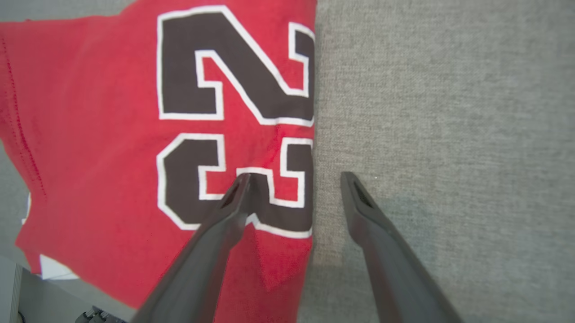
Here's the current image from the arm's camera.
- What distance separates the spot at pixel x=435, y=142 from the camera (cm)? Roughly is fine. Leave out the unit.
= 9
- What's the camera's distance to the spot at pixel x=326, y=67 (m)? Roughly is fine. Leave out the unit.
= 0.11
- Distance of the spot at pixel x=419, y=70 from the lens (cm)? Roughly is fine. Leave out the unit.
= 10
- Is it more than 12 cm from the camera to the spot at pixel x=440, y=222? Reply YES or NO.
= NO
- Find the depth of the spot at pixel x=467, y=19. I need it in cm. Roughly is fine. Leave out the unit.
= 10
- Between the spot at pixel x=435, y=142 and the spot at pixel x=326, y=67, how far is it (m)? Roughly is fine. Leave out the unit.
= 0.06
